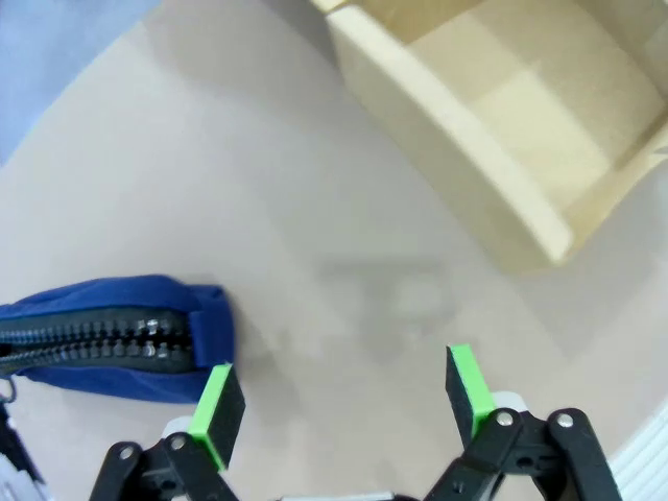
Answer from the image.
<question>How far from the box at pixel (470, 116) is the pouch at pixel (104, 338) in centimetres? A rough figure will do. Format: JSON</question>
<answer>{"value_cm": 22}</answer>
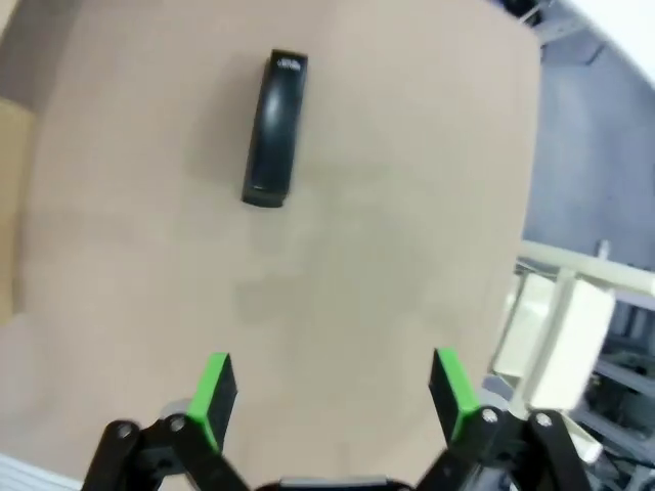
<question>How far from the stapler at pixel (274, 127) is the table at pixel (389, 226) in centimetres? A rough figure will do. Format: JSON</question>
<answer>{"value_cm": 13}</answer>
